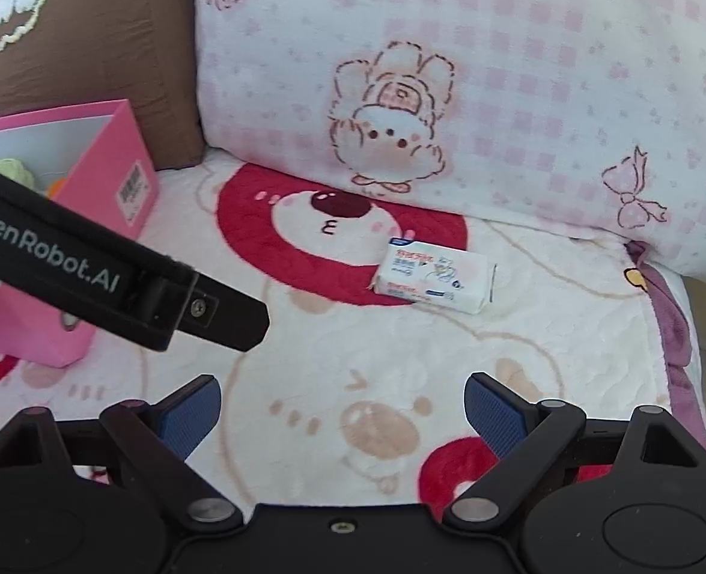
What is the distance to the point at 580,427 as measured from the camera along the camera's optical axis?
0.273ft

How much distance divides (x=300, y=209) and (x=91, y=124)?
0.217 metres

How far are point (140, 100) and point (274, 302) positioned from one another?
24.4 cm

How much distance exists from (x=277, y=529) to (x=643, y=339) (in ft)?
1.092

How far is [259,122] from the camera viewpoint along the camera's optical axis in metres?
0.374

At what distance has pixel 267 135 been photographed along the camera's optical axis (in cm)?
38.2

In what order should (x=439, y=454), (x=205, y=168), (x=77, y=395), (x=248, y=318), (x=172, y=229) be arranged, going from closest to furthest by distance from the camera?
1. (x=248, y=318)
2. (x=439, y=454)
3. (x=77, y=395)
4. (x=172, y=229)
5. (x=205, y=168)

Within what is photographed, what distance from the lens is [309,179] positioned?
1.340ft

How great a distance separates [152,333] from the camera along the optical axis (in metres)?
0.088

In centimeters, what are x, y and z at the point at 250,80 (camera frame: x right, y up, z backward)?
(-8.7, 17.7, -34.9)

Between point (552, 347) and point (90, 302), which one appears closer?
point (90, 302)

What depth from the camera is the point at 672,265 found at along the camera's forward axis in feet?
1.139

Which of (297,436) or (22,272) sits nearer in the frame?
(22,272)

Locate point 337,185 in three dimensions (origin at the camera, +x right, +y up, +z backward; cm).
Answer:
(-1.4, 9.3, -40.2)

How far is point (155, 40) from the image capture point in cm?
34.0

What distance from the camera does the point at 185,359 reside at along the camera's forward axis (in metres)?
0.300

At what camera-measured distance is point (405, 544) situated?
0.051 meters

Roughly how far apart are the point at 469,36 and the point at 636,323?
25.3 centimetres

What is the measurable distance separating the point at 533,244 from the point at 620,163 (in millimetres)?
104

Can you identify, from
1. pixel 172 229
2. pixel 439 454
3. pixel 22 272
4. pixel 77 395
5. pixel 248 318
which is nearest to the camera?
pixel 22 272

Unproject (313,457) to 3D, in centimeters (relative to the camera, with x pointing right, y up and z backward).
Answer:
(-2.4, -10.3, -25.8)

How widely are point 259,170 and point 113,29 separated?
0.205m

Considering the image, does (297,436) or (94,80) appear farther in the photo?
(94,80)
